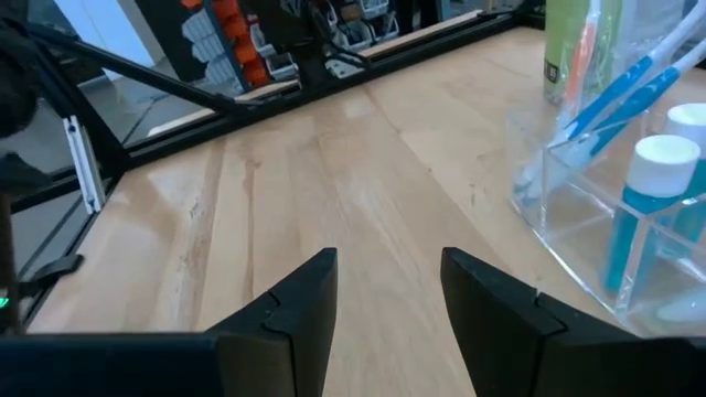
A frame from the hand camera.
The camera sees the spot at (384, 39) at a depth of 2156 mm.
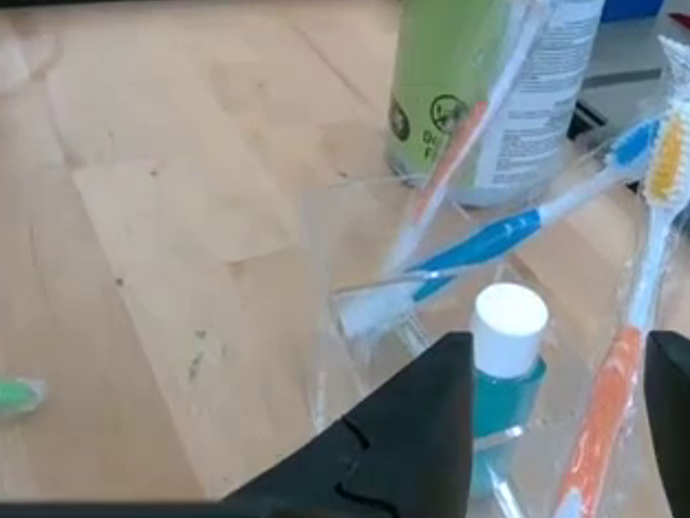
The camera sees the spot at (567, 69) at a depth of 355 mm.
